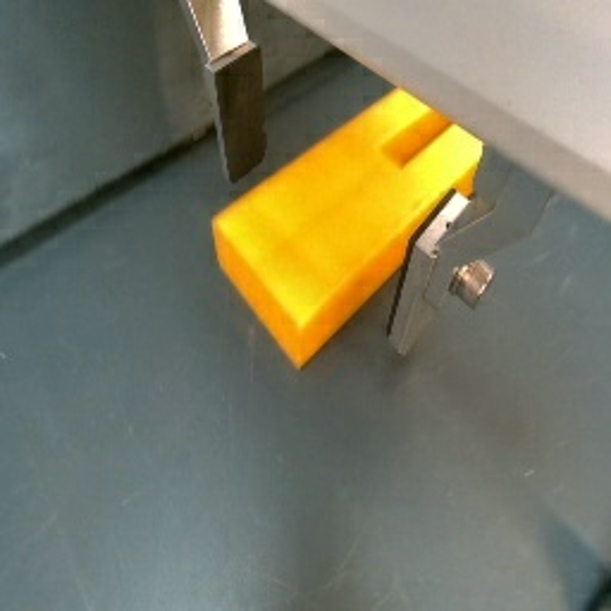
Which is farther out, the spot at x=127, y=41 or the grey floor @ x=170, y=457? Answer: spot at x=127, y=41
